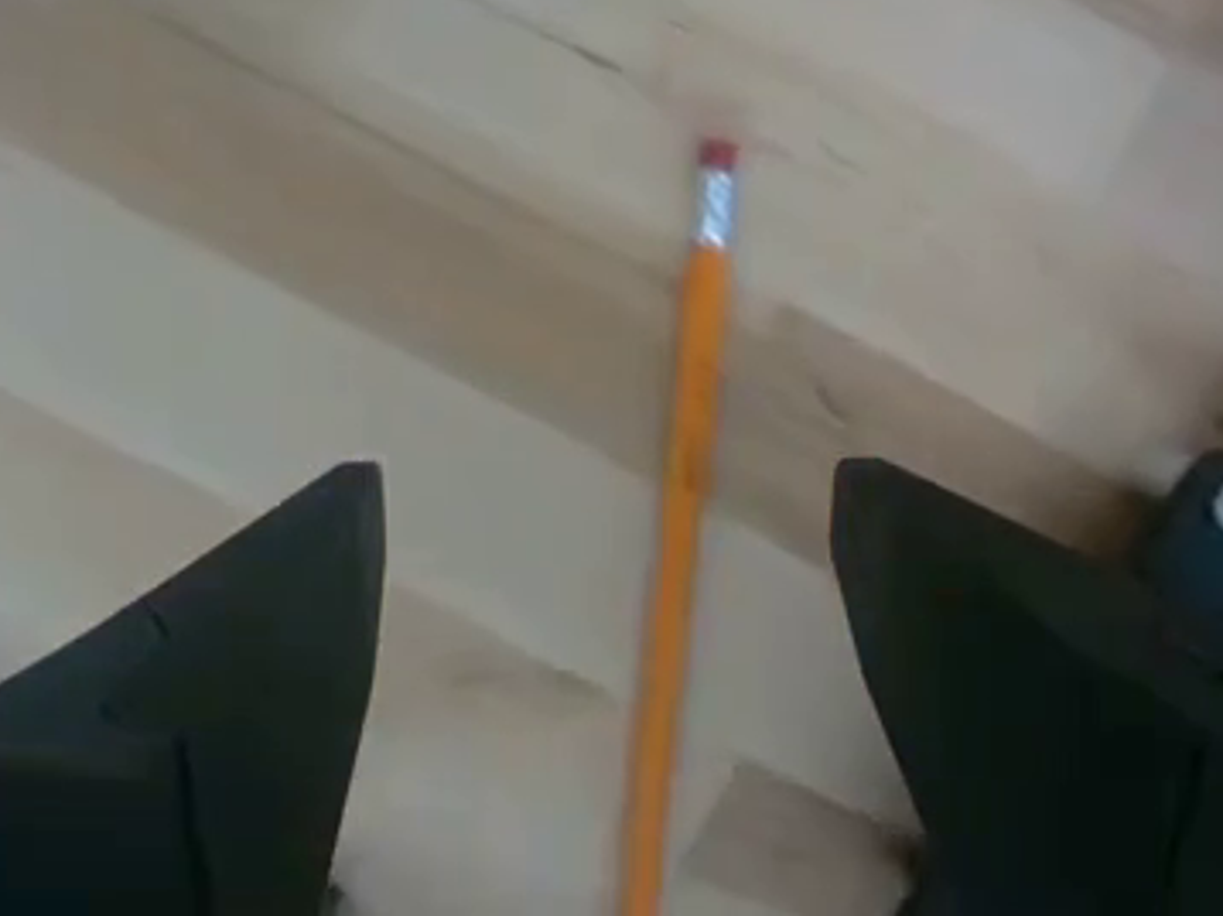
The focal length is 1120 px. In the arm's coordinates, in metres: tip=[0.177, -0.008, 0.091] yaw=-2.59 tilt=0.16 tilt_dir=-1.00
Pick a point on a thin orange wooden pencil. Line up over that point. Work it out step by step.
Thin orange wooden pencil: pixel (708, 281)
Where the gripper would land: (558, 298)
Offset right in the image ≈ 0.029 m
Offset up in the image ≈ 0.003 m
Image right, in the arm's axes = (cos(yaw), sin(yaw)) = (cos(-2.59), sin(-2.59)) = (-0.852, -0.524)
Image up, in the arm's axes = (-sin(yaw), cos(yaw)) = (0.524, -0.852)
Move = offset right × image right + offset up × image up = 0.029 × (-0.852, -0.524) + 0.003 × (0.524, -0.852) = (-0.023, -0.018) m
Goal = tip + move = (0.177, -0.008) + (-0.023, -0.018) = (0.154, -0.026) m
Distance to move = √((-0.023)² + (-0.018)²) = 0.029 m
Lined up before the move (within 0.02 m)? 0.029 ≥ 0.02, so no
